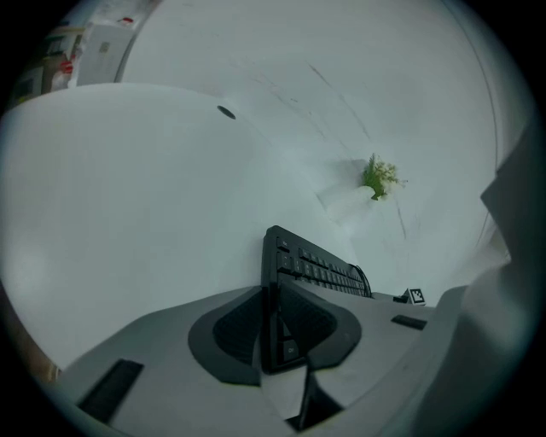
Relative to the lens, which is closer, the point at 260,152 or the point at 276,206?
the point at 276,206

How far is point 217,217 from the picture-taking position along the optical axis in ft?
0.455

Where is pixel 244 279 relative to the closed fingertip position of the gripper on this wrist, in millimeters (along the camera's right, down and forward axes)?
(-38, 9, 12)

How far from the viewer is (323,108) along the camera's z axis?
0.357 m

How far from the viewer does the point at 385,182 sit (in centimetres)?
35.4

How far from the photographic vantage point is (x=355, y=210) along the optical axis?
0.561 m

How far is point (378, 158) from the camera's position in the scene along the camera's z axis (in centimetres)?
33.1

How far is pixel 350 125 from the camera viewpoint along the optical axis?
369 mm

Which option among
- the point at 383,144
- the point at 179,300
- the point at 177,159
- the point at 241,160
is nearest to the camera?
the point at 179,300

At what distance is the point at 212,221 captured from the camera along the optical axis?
13.1 centimetres

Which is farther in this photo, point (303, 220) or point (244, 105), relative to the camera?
point (244, 105)

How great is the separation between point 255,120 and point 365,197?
506mm

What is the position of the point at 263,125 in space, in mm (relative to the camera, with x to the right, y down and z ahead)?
(-41, -351, 424)

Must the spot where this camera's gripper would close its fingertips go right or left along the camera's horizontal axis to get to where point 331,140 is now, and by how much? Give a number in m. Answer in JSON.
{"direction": "right", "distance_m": 0.207}

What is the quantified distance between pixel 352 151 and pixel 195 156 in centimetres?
52.4

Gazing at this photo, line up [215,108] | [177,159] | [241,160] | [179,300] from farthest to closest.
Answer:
[215,108], [241,160], [177,159], [179,300]

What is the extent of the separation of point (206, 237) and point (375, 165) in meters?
0.504

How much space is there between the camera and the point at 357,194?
0.432 meters

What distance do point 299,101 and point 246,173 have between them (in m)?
0.383

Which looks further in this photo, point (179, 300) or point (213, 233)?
point (213, 233)

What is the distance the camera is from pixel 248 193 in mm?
203

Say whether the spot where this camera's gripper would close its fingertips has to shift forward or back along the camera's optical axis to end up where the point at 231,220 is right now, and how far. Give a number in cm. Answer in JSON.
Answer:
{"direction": "forward", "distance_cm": 4.1}

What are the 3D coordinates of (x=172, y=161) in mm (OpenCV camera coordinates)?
(-123, -69, 125)

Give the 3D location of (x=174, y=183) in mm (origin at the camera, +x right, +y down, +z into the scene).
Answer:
(-107, -37, 116)

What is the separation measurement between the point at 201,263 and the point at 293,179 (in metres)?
0.366

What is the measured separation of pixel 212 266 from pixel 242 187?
5.16 inches

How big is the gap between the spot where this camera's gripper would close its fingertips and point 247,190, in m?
0.146
